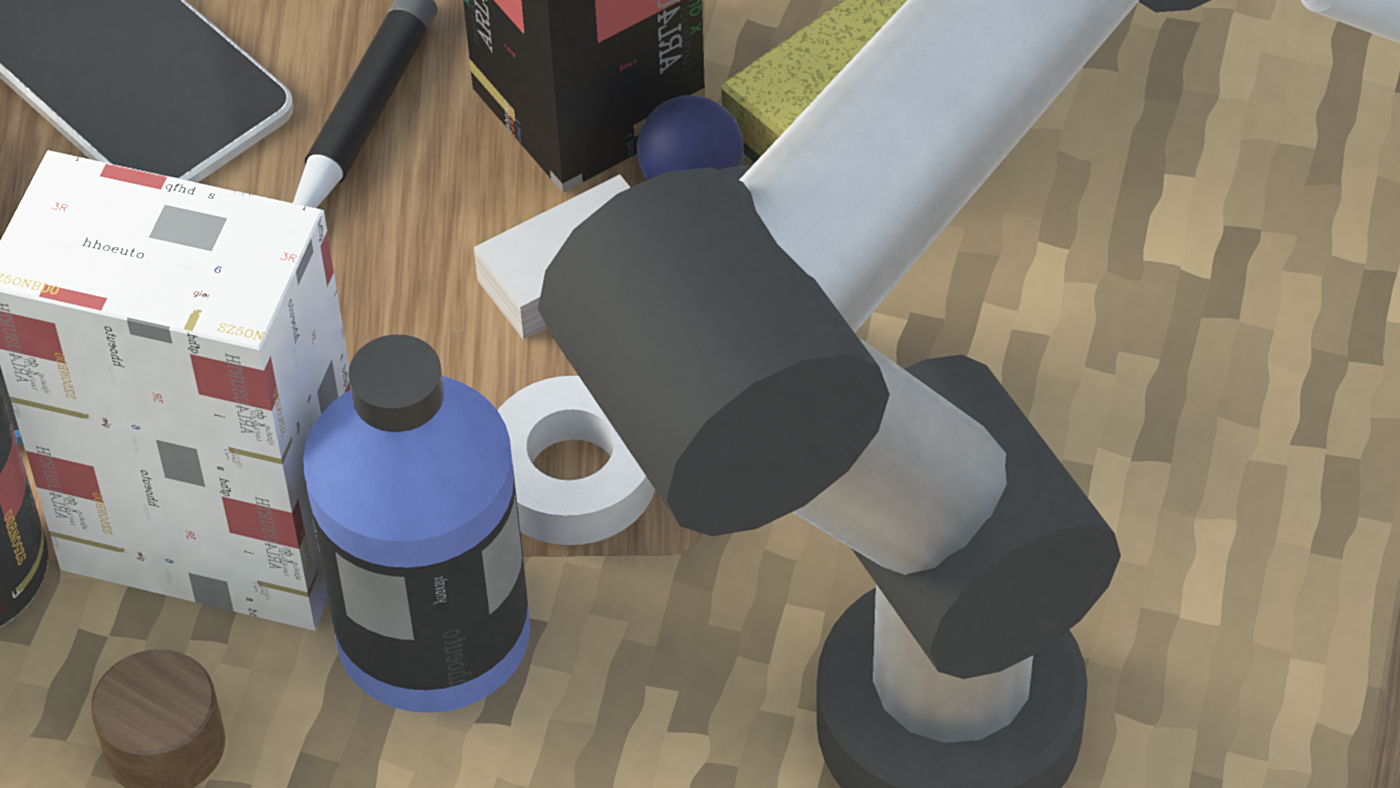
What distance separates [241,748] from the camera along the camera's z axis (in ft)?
4.131

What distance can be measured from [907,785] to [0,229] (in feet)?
1.440

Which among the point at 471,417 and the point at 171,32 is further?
the point at 171,32

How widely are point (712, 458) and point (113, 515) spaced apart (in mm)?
353

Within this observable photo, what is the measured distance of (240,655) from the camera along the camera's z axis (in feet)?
4.206

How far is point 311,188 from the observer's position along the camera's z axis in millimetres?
1393

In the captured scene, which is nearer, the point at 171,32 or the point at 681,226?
the point at 681,226

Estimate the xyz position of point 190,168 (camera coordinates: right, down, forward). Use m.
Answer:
(-0.199, -0.088, 1.407)

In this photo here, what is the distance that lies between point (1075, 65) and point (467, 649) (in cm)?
30.0

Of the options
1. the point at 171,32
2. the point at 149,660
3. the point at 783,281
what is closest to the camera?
the point at 783,281

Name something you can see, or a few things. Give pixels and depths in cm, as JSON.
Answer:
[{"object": "ball", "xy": [689, 137], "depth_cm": 137.1}, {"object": "box", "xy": [173, 381], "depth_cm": 118.3}]

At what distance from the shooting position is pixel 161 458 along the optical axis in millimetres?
1223

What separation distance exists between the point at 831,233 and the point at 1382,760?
1179mm

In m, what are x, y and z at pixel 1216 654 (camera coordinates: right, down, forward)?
(0.183, 0.092, 1.274)

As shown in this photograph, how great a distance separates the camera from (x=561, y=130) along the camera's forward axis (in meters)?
1.377

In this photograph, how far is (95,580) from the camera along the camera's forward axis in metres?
1.303

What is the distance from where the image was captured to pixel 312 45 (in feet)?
4.775

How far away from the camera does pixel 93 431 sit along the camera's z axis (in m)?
1.222
